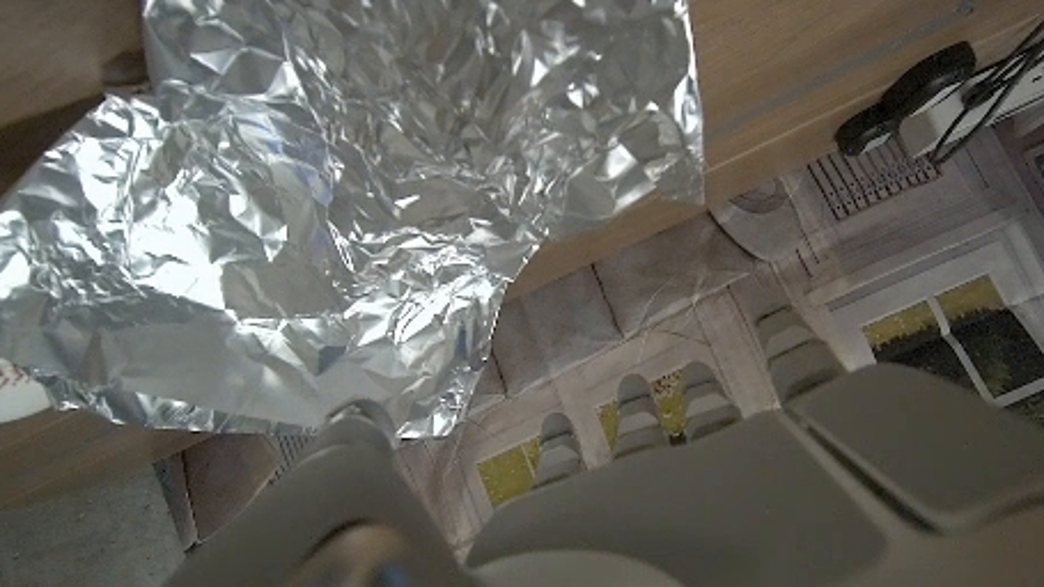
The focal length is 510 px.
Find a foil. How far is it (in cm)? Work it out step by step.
Location: (372, 154)
Edge pixels: (28, 169), (703, 169)
Size in pixels = 703 - 28 = 675 px
Physical size ~ 21.4 cm
Depth = focal length * physical size / size in pixels = 510 * 21.4 / 675 = 16.2 cm
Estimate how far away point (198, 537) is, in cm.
85.3
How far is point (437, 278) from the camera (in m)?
0.236
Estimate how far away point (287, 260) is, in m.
0.214
